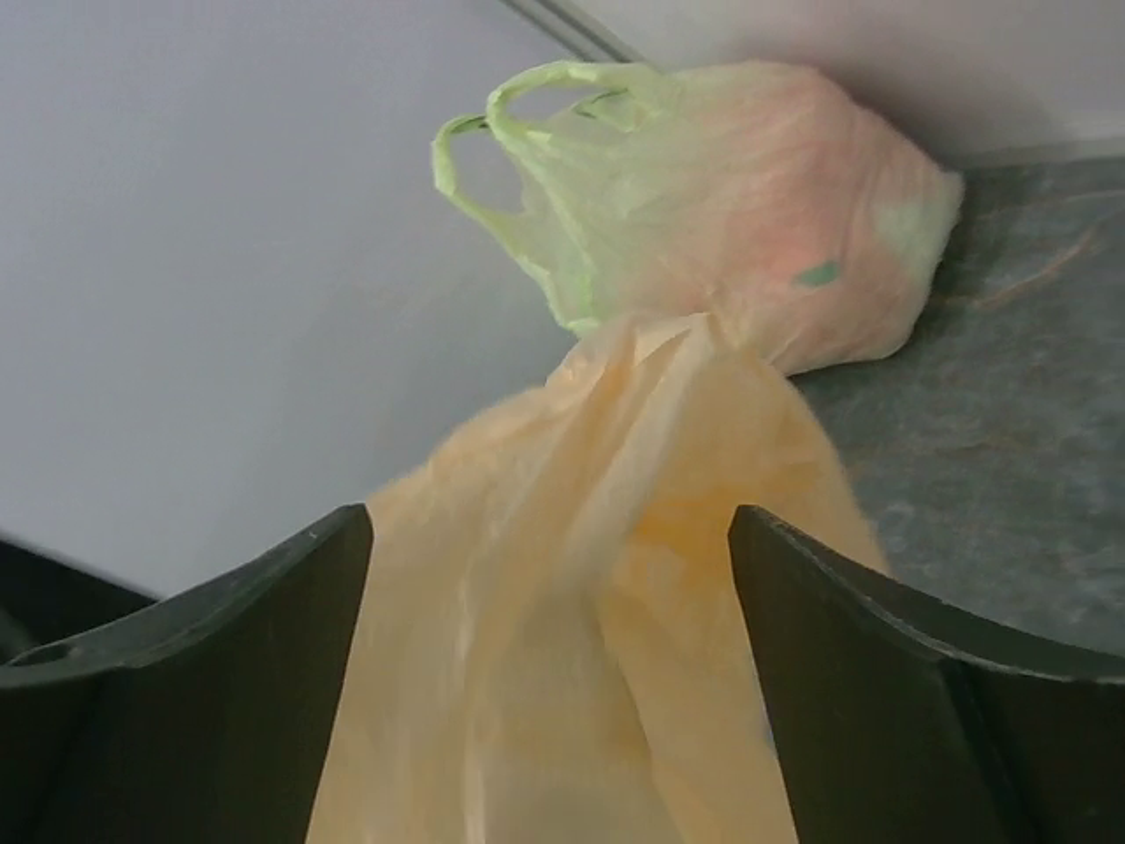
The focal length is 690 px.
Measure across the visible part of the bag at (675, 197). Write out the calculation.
True size ≈ 40.6 cm
Edge pixels: (434, 155), (943, 245)
Size in pixels = √((943 - 434)² + (245 - 155)²) = 517 px
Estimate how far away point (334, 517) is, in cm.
13.3
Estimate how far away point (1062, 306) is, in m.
0.454
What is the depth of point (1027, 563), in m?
0.412
